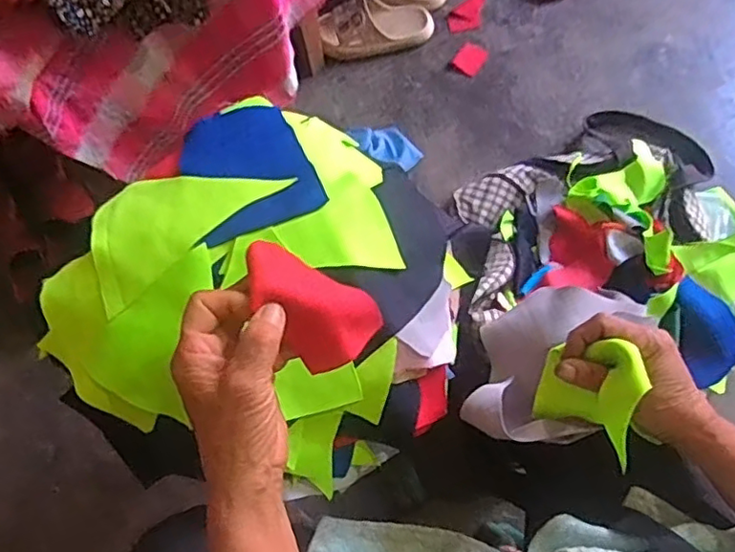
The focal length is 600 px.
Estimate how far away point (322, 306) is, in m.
0.350
